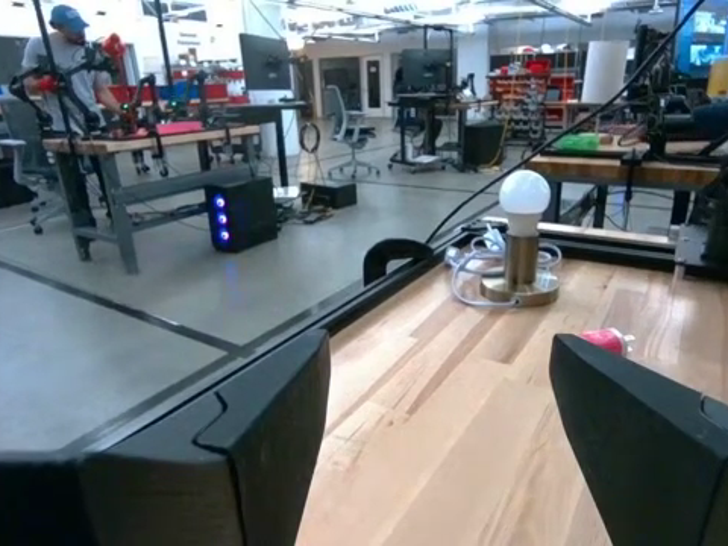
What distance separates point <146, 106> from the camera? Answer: 2.923 m.
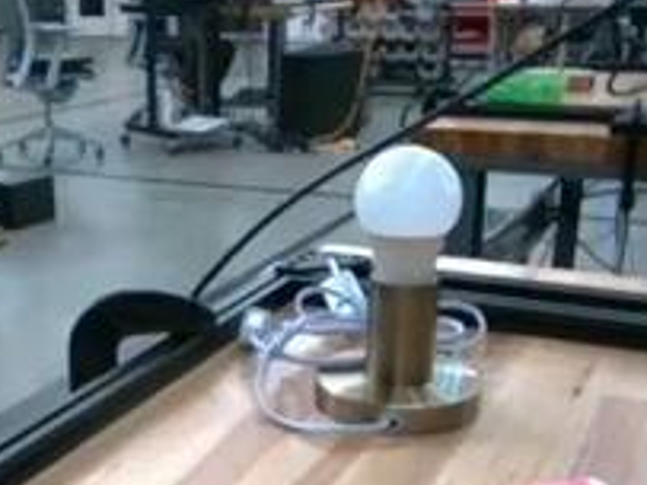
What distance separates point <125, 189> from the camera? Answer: 4.681 m.
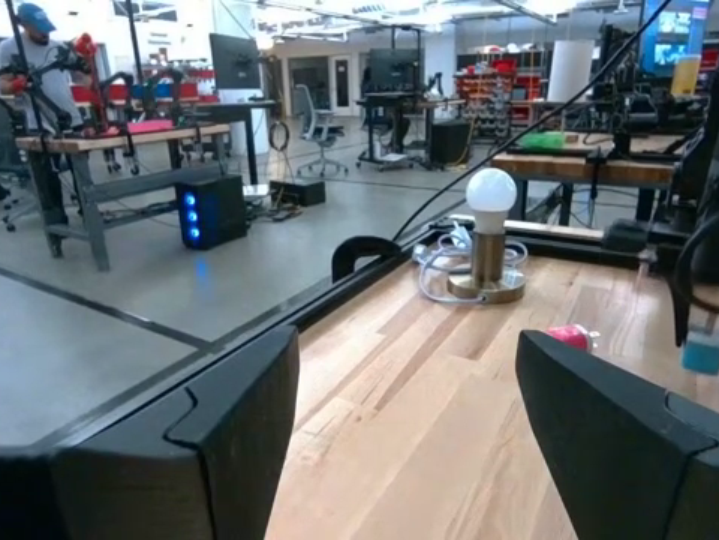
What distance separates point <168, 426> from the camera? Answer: 0.063 m.
